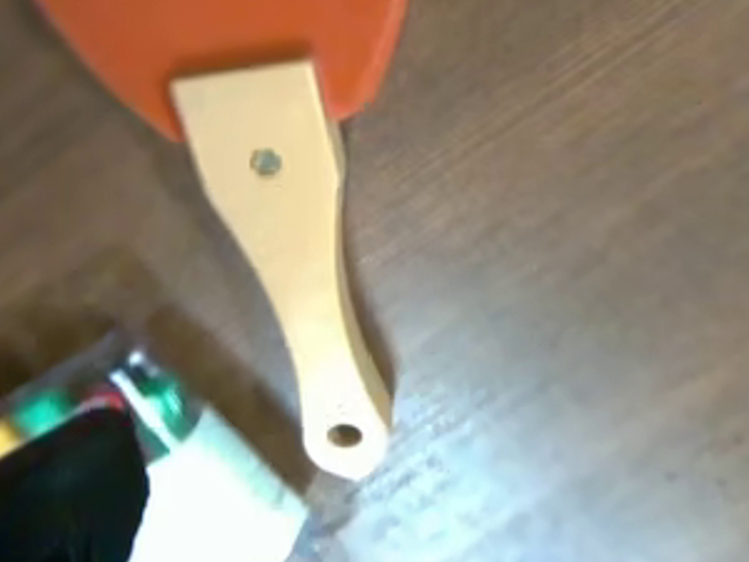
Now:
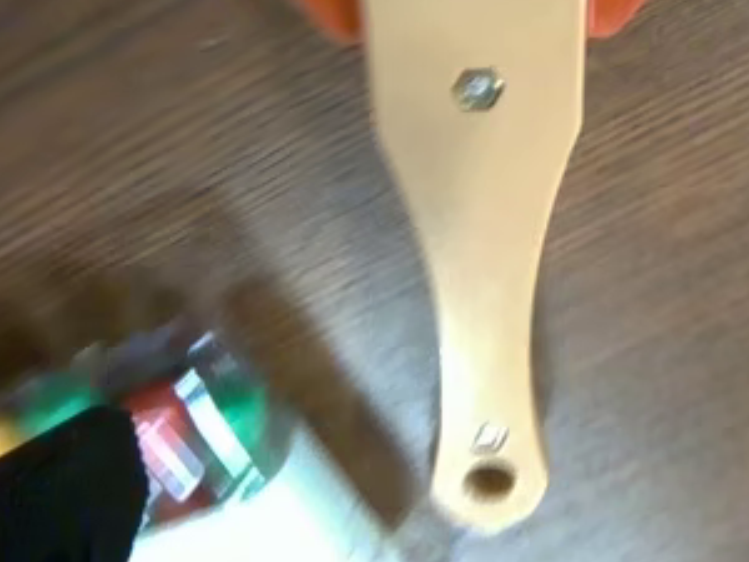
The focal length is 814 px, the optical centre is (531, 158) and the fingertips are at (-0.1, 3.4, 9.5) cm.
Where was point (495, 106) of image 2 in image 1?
[280, 172]
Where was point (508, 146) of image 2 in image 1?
[295, 198]
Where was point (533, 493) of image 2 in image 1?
[377, 444]
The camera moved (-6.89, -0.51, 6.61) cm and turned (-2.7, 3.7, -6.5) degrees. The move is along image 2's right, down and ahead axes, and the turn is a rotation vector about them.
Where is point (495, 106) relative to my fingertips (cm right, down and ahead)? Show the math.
Match in image 1: (280, 172)
Lens distortion: small
Without the rotation = (280, 172) rotated by (2.7, -3.7, 6.5) degrees = (223, 101)
Shift in x = 223 - 495 = -272 px
Pixels from centre = 223 - 531 = -308 px
Depth = (focal length × move right - pixels from centre × move ahead) / shift = (814 × (-6.89) - (-308) × 6.61) / (-272) = (-5608.46 - (-2035.88)) / (-272) = -3572.58 / (-272) = 13.1 cm
Right of the camera = (x - centre x) × depth / focal length = (495 - 531) × 13.1 / 814 = -0.6 cm
Down from the camera = (y - centre y) × depth / focal length = (106 - 158) × 13.1 / 814 = -0.8 cm
From the fingertips = (right, down, depth) - fingertips = (-0.6, -0.8, 13.1) - (-0.1, 3.4, 9.5) = (-0.5, -4.2, 3.6) cm
Between the fingers? no
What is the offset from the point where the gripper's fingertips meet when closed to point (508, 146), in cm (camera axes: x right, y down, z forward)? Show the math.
Match in image 1: (295, 198)
Lens distortion: small
Without the rotation = (295, 198) rotated by (2.7, -3.7, 6.5) degrees = (236, 130)
Shift in x = 236 - 508 = -272 px
Pixels from centre = 236 - 531 = -295 px
Depth = (focal length × move right - pixels from centre × move ahead) / shift = (814 × (-6.89) - (-295) × 6.61) / (-272) = (-5608.46 - (-1949.95)) / (-272) = -3658.51 / (-272) = 13.5 cm
Right of the camera = (x - centre x) × depth / focal length = (508 - 531) × 13.5 / 814 = -0.4 cm
Down from the camera = (y - centre y) × depth / focal length = (146 - 158) × 13.5 / 814 = -0.2 cm
From the fingertips = (right, down, depth) - fingertips = (-0.4, -0.2, 13.5) - (-0.1, 3.4, 9.5) = (-0.3, -3.6, 4.0) cm
Between the fingers? no
